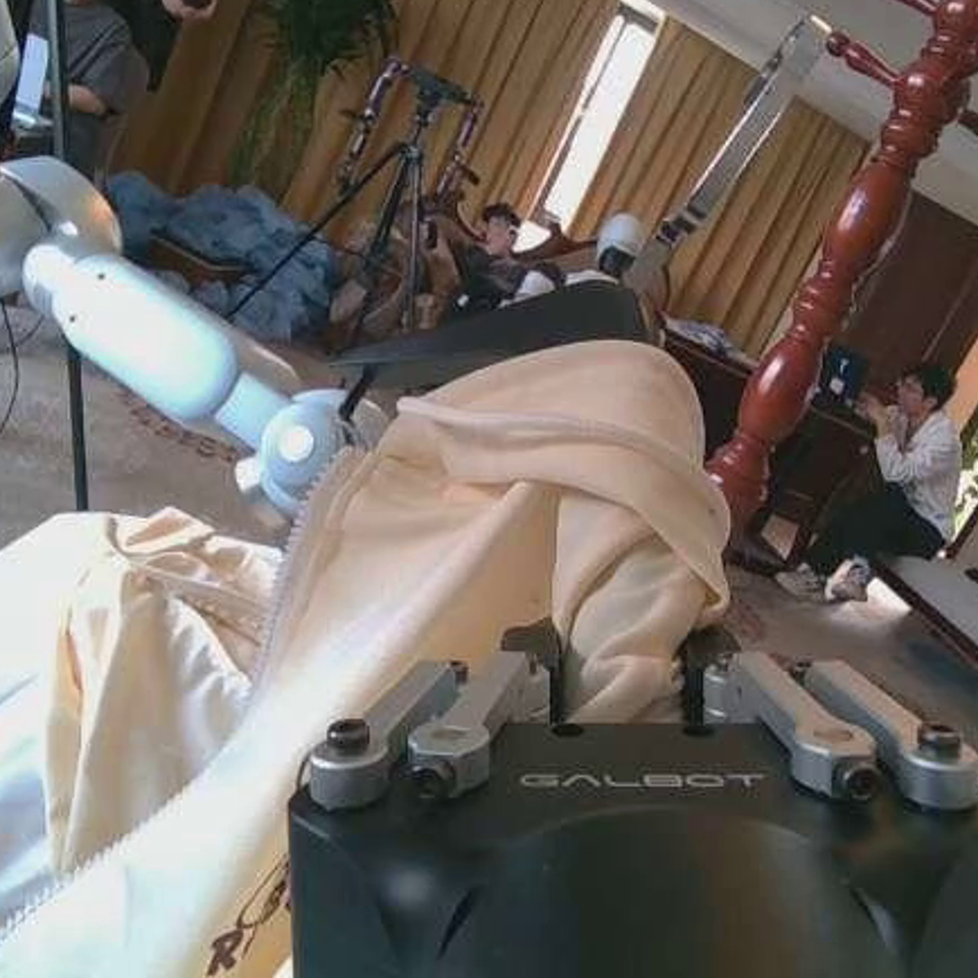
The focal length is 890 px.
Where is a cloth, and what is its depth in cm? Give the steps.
Location: (918, 460)
Endpoints: (883, 472), (959, 476)
Size in pixels = √((959 − 883)² + (476 − 472)²) = 76 px
True size ≈ 35.5 cm
Distance = focal length × true size / size in pixels = 890 × 35.5 / 76 = 415.7 cm
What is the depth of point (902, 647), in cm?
396.4
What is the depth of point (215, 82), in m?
4.24
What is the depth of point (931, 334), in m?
5.18
